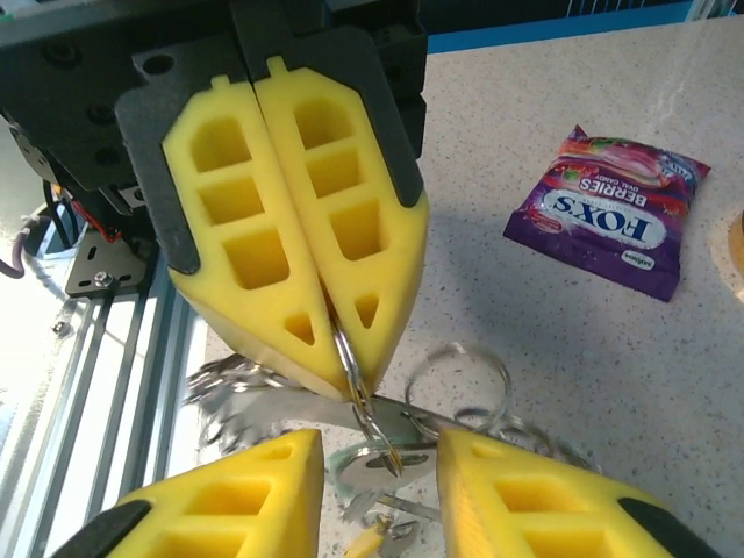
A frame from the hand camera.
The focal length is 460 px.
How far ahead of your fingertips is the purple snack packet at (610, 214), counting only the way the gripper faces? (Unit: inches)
11.4 in
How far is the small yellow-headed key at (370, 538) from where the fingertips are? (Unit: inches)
7.9 in
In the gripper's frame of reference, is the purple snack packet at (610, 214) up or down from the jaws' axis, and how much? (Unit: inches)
down: 1.6 in
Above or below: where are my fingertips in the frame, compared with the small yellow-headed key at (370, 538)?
above
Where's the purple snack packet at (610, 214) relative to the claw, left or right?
right
